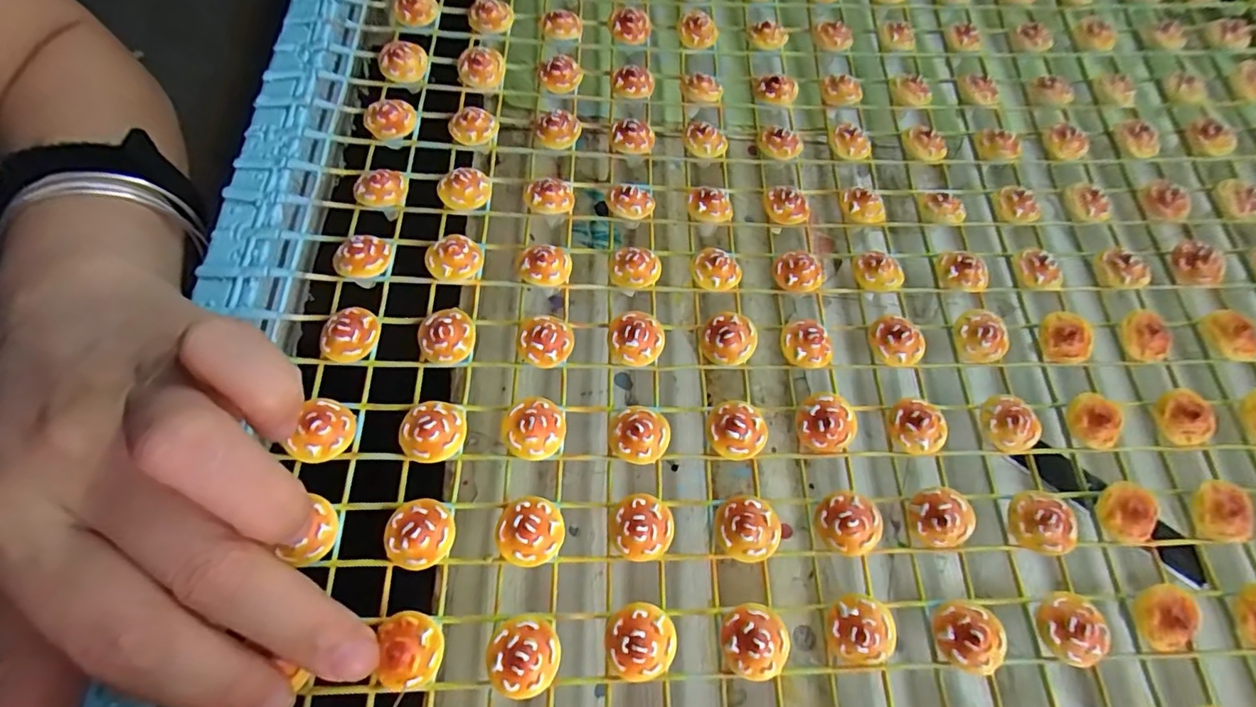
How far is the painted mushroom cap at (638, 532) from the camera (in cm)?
16.5
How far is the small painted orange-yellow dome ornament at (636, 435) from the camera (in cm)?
17.5
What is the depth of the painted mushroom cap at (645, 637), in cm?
15.1
